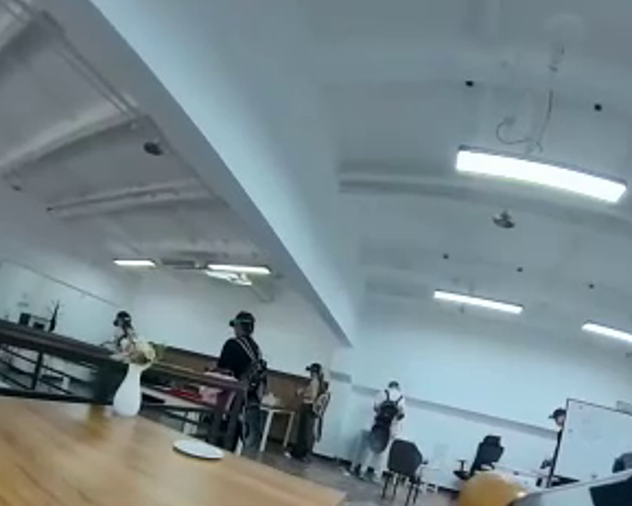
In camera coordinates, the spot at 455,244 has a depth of 415 cm.
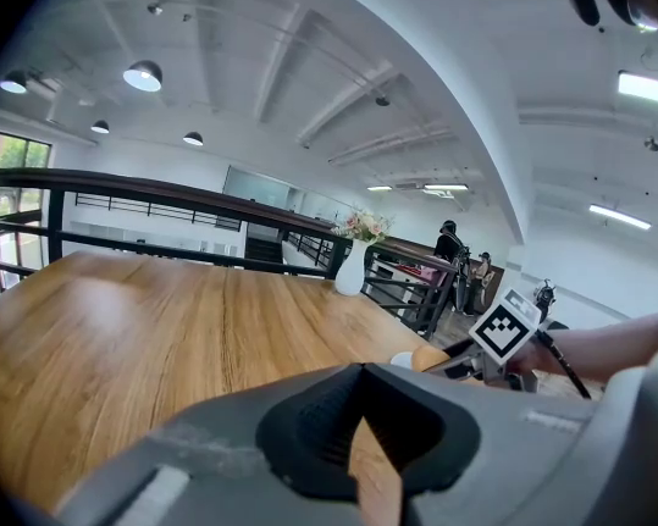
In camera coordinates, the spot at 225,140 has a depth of 436 cm.
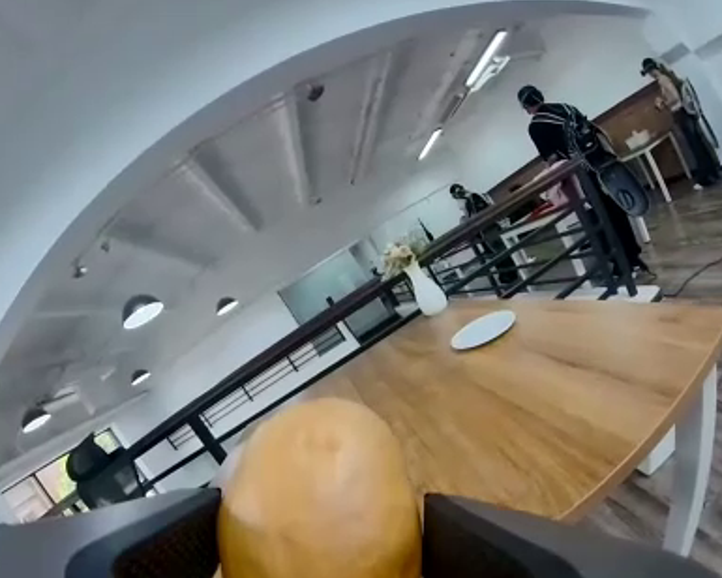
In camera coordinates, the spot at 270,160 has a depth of 443 cm.
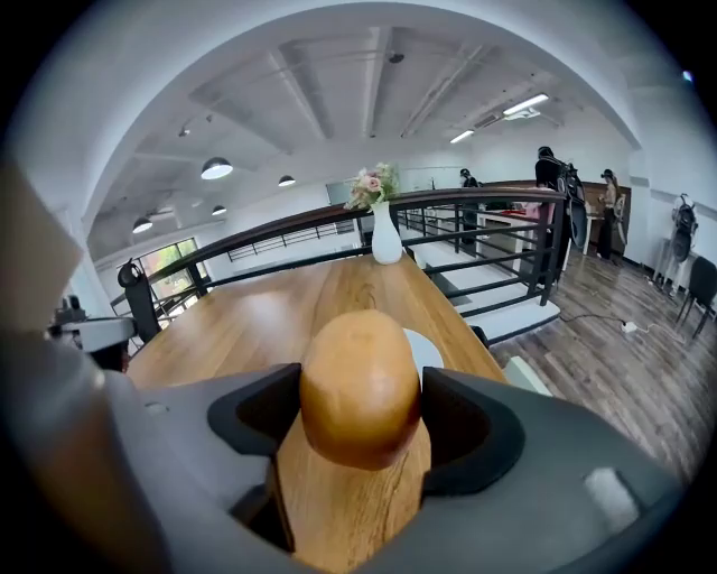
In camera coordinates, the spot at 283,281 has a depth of 60 cm.
